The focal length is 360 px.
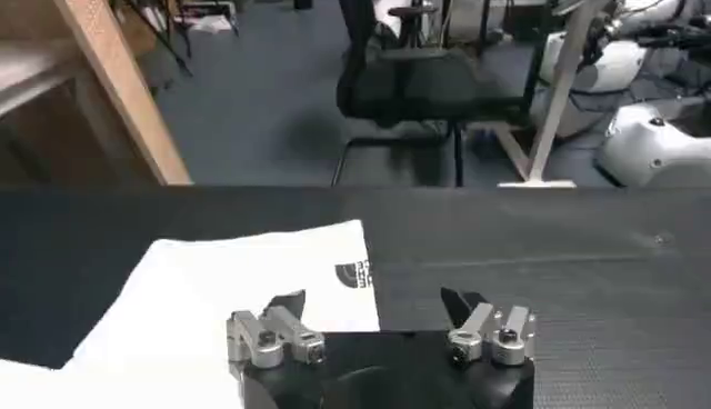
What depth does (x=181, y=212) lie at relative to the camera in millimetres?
352

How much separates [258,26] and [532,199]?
14.407 feet

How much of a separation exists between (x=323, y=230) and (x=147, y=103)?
1059 millimetres

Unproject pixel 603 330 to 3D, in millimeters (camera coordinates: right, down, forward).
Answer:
(159, 78, 231)

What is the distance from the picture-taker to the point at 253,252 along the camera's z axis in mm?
304

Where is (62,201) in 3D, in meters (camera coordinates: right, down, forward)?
(-0.312, -0.008, 0.377)

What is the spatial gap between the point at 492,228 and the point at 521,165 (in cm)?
153.0

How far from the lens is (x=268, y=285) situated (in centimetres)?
27.6

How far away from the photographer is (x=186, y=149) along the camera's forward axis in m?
2.076

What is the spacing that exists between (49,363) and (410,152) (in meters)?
1.726

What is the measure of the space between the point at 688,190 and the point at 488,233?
0.200 metres

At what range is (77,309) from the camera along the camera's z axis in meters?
0.271

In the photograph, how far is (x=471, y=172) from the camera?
66.71 inches

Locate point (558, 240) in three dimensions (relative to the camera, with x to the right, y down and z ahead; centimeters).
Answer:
(16.3, 2.5, 29.2)

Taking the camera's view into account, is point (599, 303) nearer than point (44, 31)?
Yes

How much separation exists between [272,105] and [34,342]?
2379 millimetres

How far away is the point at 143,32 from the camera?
3.186 metres

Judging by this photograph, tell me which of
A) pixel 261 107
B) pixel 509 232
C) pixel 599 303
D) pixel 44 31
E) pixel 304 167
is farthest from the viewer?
pixel 261 107

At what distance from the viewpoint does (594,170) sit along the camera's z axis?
1.635m

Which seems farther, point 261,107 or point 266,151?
point 261,107

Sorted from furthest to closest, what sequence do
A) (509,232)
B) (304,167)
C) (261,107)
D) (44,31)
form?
(261,107), (304,167), (44,31), (509,232)

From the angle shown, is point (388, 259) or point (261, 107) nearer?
point (388, 259)

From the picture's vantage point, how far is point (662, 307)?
0.793 feet
